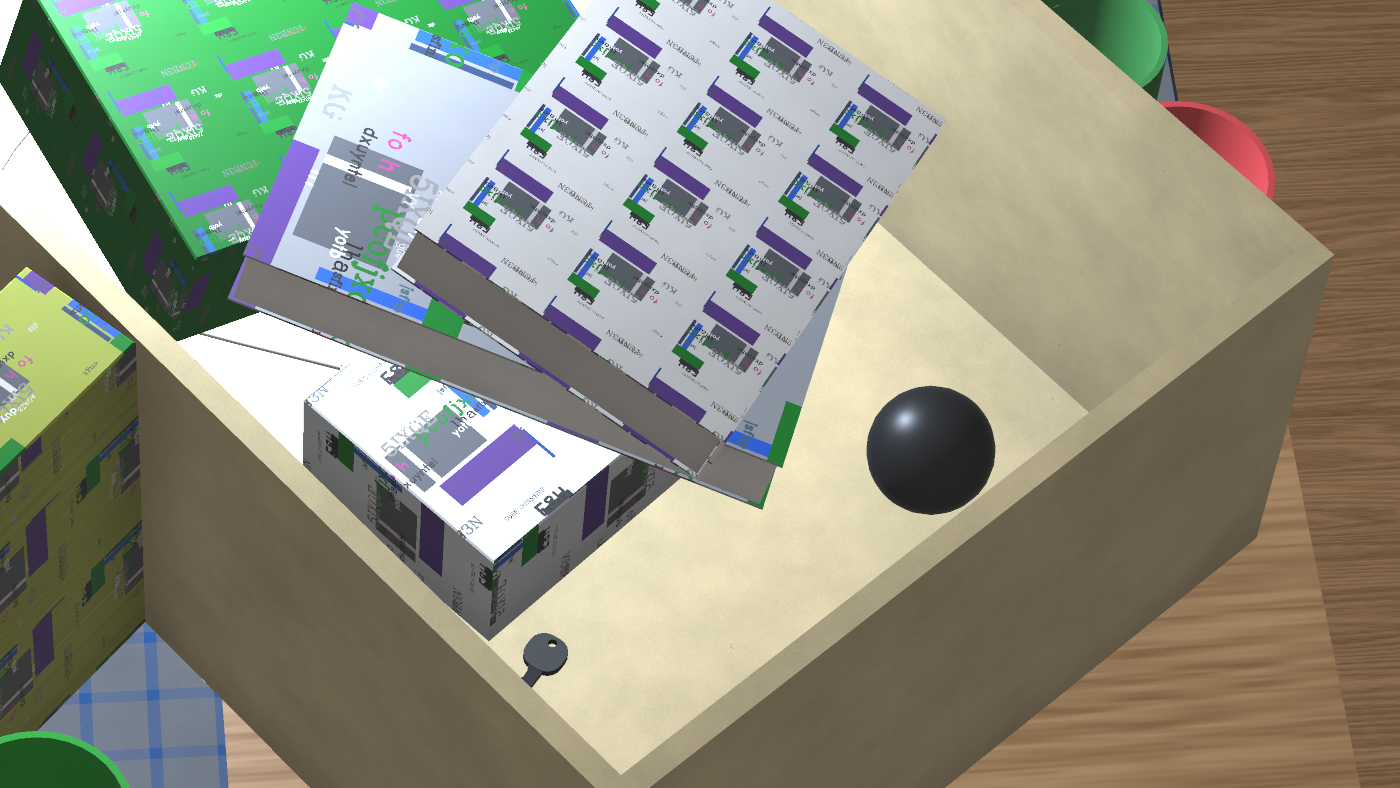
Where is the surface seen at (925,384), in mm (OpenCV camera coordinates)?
(101, -4, 2539)

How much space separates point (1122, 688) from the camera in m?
2.461

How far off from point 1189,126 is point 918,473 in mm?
208

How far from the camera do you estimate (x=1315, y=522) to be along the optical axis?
11.097 feet

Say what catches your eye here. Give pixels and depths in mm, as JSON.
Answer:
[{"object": "key", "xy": [543, 657], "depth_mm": 2443}, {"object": "book", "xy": [670, 209], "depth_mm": 2324}]

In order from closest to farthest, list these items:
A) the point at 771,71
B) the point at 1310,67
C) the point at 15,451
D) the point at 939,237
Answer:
the point at 15,451, the point at 771,71, the point at 939,237, the point at 1310,67

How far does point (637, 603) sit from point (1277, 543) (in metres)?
0.288

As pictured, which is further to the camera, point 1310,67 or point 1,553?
point 1310,67

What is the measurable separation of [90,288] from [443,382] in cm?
14.9

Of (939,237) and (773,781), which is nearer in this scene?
(773,781)

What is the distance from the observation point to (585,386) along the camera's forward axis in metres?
2.284

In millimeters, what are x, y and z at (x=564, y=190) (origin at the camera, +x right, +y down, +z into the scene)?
(-55, -83, 2308)

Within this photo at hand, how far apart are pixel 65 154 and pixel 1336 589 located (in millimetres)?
1169

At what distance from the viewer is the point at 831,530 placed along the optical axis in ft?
8.180

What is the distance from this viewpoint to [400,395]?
2440 millimetres

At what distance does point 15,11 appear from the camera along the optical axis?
8.602 ft

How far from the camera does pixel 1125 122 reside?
2.370 meters

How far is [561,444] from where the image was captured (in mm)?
2431
